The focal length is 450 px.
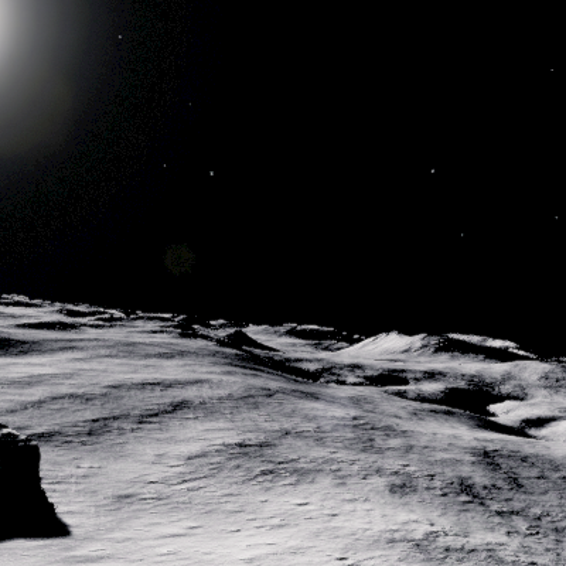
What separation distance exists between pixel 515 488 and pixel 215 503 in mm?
31894

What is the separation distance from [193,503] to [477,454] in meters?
40.5

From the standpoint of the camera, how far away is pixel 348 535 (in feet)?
88.3

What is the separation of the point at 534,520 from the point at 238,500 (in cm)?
2502

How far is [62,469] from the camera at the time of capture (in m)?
39.9

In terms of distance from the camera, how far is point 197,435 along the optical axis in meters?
54.2

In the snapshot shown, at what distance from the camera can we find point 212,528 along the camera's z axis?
26885 millimetres

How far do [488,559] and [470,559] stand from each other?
144cm

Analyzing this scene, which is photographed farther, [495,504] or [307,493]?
[495,504]

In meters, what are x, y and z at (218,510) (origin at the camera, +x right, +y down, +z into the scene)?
(-4.78, 16.87, 31.21)

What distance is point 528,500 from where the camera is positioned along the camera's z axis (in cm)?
4329

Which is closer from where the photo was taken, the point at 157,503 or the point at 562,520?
the point at 157,503

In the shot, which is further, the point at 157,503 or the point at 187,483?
the point at 187,483

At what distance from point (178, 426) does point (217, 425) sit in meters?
5.23

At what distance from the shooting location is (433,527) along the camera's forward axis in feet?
101

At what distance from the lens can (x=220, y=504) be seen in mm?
32676

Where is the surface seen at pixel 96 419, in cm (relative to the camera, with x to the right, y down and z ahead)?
(-2518, 1888, 5737)

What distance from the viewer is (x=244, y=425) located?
60.4m

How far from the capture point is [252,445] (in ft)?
169

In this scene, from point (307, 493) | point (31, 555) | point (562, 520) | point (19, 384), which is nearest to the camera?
point (31, 555)

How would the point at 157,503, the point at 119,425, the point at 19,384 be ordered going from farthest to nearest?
the point at 19,384
the point at 119,425
the point at 157,503

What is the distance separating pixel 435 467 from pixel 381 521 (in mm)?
21726

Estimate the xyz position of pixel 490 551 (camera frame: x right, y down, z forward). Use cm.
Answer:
(1264, 1679, 2744)
